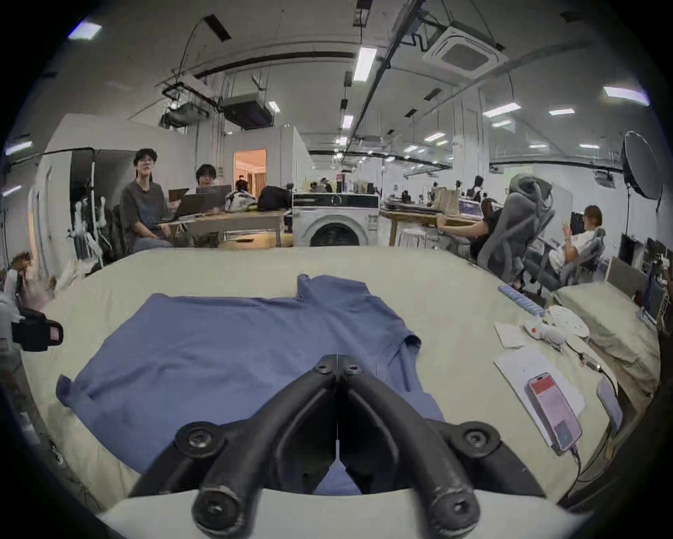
(1) What's the distance to the point at 293,143 from the camera position?
Solution: 210.2 inches.
(2) How far off is the point at 264,384 from whoever took this picture?
Solution: 9.7 inches.
(3) Checking: how far is the point at 488,178 from my camera right now?
Solution: 187.4 inches.
(4) what depth is the point at 245,242 at
Solution: 66.7 inches.
(5) Compute the depth of the point at 223,325 in camera coordinates.
Solution: 14.2 inches.
